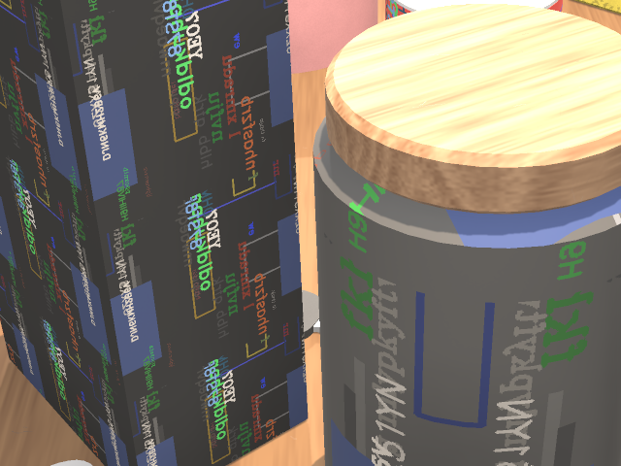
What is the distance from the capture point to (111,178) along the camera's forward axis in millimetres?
299

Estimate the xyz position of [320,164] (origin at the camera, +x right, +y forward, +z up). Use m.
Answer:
(0.002, 0.282, 0.016)

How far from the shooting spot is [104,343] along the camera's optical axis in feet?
1.096

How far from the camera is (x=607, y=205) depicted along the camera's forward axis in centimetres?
26.0

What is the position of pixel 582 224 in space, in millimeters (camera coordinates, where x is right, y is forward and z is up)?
(58, 256, 2)

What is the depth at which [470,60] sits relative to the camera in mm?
281

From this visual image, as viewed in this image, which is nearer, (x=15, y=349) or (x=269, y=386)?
(x=269, y=386)

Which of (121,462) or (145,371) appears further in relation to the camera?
(121,462)

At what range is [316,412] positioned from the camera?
1.306 feet

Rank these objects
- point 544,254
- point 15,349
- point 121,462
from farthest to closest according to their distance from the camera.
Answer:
point 15,349 > point 121,462 > point 544,254

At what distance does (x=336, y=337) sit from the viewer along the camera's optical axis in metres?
0.299

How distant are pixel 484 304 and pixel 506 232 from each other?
18 millimetres

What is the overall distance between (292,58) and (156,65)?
0.991 ft

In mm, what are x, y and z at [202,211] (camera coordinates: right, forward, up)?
(-29, 323, 6)

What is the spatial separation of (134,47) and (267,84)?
0.146ft

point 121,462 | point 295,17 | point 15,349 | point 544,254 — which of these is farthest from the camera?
point 295,17

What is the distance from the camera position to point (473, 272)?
0.847 ft

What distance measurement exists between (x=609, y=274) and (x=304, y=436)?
151 millimetres

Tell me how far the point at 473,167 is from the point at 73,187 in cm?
11.2

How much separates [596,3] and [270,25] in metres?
0.377

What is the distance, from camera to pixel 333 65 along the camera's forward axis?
0.282m

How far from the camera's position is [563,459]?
295 millimetres
